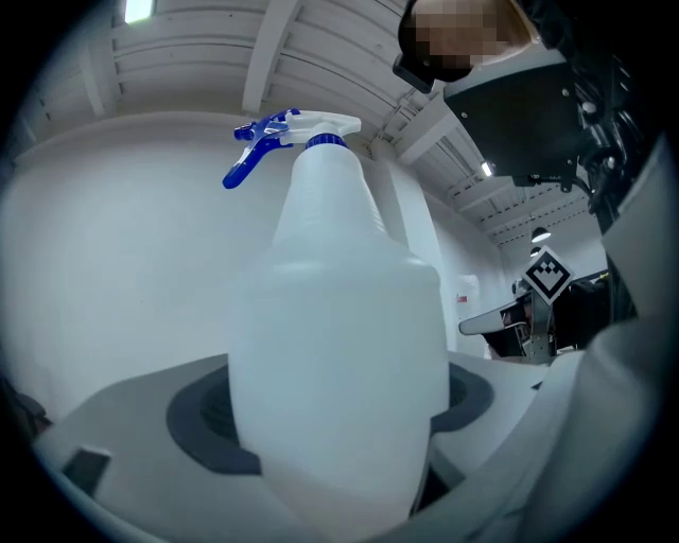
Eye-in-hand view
What's the depth to point (x=225, y=297)? Measure in centimetres.
Answer:
75 cm
What's the depth to point (x=257, y=252)? Measure in centimetres.
Answer:
88 cm
What's the depth to point (x=385, y=180)? Measure in centimetres.
Answer:
144 cm
What's the depth to point (x=377, y=199)? Measure in centimetres.
Answer:
153 cm
